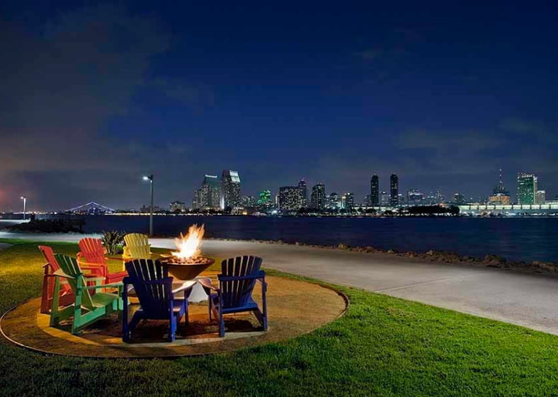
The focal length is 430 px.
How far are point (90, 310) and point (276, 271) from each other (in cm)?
561

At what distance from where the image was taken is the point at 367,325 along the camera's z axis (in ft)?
18.3

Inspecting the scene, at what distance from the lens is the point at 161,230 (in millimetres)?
76500

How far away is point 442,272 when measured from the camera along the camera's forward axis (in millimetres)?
10555

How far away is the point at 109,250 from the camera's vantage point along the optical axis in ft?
49.3

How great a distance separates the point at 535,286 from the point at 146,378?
7796mm

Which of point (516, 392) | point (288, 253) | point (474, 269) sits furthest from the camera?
point (288, 253)

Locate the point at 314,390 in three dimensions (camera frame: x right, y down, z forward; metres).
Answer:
(0.30, 1.63, 3.65)

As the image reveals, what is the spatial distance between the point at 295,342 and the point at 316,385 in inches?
43.7

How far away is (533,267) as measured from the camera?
1289 cm

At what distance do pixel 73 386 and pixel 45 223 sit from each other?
40.6 meters

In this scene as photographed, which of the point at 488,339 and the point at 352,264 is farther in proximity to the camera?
the point at 352,264

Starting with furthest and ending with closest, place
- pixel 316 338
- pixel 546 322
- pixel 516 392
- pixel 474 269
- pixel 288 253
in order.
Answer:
pixel 288 253 > pixel 474 269 > pixel 546 322 > pixel 316 338 > pixel 516 392

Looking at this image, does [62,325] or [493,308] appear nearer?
[62,325]

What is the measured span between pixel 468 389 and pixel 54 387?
3.55m

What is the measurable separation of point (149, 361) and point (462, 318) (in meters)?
4.26

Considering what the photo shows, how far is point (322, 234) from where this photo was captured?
64.8 metres

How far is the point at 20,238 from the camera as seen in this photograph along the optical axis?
81.7 ft

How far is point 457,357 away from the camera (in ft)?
14.6

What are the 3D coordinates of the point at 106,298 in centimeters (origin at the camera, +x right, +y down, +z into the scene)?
(-237, 138, 590)

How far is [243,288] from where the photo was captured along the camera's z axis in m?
5.50

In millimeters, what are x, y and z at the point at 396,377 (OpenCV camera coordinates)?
(1074, 1632, 3916)
